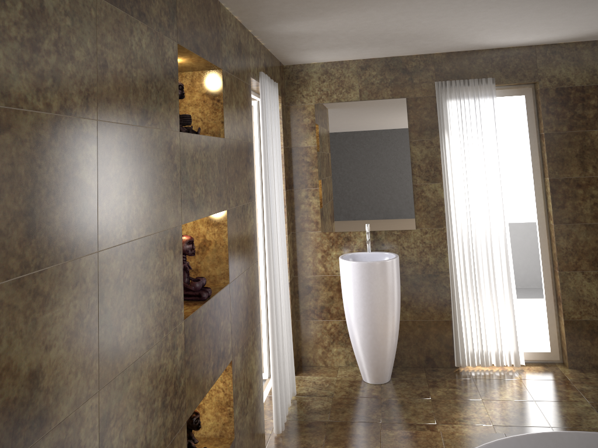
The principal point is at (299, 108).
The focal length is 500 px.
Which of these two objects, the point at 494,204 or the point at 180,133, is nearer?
the point at 180,133

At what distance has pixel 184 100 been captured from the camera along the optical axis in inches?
103

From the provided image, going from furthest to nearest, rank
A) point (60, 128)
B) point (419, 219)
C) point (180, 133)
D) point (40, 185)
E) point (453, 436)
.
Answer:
point (419, 219) → point (453, 436) → point (180, 133) → point (60, 128) → point (40, 185)

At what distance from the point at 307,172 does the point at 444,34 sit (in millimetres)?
1592

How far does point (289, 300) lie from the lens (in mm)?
3623

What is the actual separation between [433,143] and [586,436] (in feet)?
6.96

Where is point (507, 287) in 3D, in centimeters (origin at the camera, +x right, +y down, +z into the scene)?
(161, 139, 389)

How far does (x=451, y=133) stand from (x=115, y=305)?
3.19m

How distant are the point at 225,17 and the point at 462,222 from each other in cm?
257

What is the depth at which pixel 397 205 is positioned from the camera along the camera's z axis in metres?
4.12

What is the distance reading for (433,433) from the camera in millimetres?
2787

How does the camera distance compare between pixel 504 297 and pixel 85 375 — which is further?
pixel 504 297

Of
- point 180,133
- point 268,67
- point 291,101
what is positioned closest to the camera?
point 180,133

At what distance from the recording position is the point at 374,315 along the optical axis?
144 inches

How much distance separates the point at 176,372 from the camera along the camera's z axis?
180 cm

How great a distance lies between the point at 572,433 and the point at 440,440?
0.66m

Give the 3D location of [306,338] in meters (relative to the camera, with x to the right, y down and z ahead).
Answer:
(0.06, 1.88, 4.13)

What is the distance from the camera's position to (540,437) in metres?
2.56

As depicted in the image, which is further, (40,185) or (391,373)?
(391,373)

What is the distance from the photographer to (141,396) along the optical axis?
155cm

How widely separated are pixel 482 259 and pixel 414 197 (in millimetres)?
694

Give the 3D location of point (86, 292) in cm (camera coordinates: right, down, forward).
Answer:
(-55, 47, 130)

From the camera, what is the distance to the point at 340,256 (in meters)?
3.96
